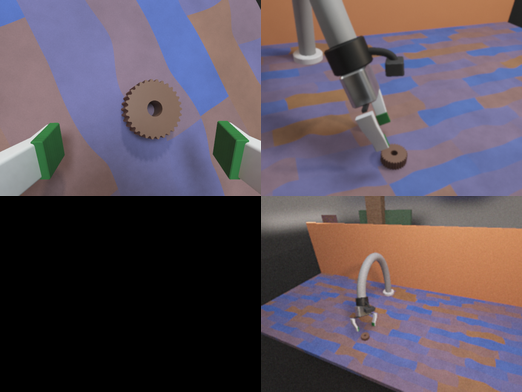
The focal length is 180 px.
Query: does the spot at pixel (195, 50) sit closer to the lens than the spot at pixel (75, 22) does
Result: Nope
Query: I'd like the distance from the camera to the gear at (161, 106).
Result: About 0.152 m
Query: Judge whether the spot at pixel (18, 94) lies more than 0.1 m away from the camera.
Result: Yep
Query: Estimate the camera's range to the spot at pixel (231, 97).
Result: About 0.193 m
